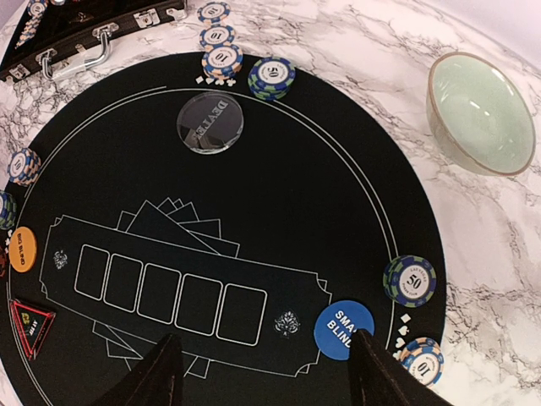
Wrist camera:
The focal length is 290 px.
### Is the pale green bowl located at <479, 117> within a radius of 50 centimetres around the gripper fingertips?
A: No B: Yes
B

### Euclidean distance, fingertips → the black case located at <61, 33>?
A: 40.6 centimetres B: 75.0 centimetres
A

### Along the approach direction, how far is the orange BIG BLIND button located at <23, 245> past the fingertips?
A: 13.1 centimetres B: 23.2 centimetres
A

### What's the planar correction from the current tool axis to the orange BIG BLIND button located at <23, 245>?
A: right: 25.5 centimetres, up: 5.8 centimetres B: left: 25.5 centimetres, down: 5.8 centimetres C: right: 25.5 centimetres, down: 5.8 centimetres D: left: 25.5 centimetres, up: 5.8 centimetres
B

